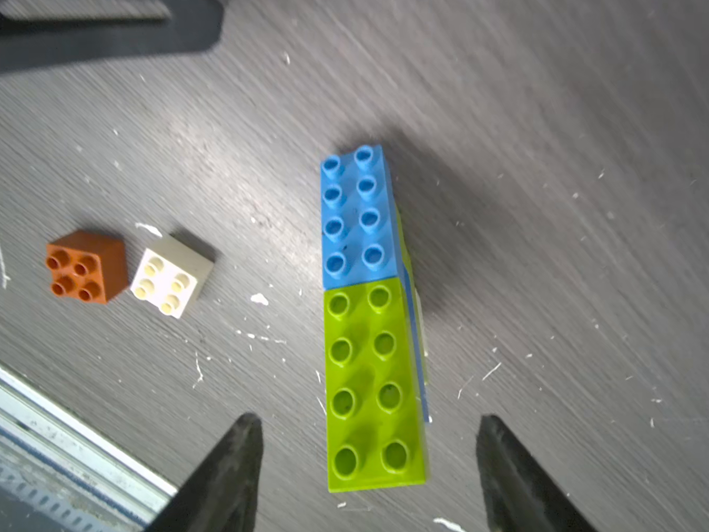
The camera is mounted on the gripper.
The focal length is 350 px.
how far is the blue brick at (x=358, y=213) away from the gripper tips
Use cm.

Approximately 8cm

If we only count the gripper's forward direction, how far is the green brick at (x=372, y=387) from the fingertips in cm?

Approximately 2cm

Lateral shift needed to align the end effector with the green brick at (x=372, y=387) in cm?

1cm to the left

